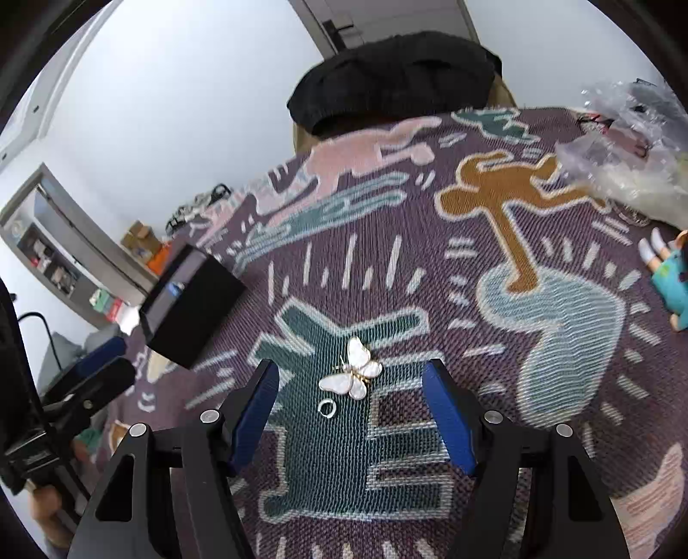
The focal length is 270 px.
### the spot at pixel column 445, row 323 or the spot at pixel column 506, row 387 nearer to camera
the spot at pixel column 506, row 387

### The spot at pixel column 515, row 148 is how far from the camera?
about 231 millimeters

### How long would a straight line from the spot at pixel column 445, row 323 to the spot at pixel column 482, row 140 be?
about 255 millimeters

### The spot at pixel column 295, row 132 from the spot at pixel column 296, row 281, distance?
about 471 millimeters

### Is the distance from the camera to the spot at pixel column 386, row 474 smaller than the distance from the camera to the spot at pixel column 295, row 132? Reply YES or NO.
YES

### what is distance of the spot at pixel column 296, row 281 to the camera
about 247 millimeters

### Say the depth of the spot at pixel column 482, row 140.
about 259 millimeters

